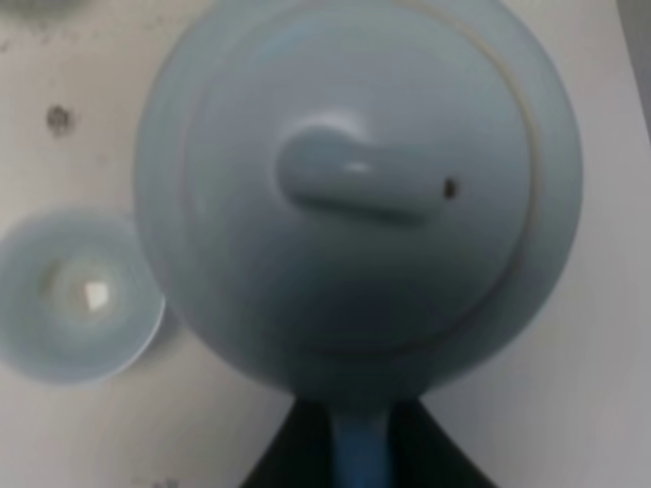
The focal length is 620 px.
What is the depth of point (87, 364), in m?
0.218
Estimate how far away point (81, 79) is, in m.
0.246
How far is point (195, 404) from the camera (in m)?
0.249
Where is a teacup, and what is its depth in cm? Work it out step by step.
Location: (76, 295)
Edge pixels: (82, 212), (82, 380)
Apparent size = 380 - 212 = 168 px
True size ≈ 5.9 cm
Depth = focal length × true size / apparent size = 620 × 5.9 / 168 = 21.8 cm
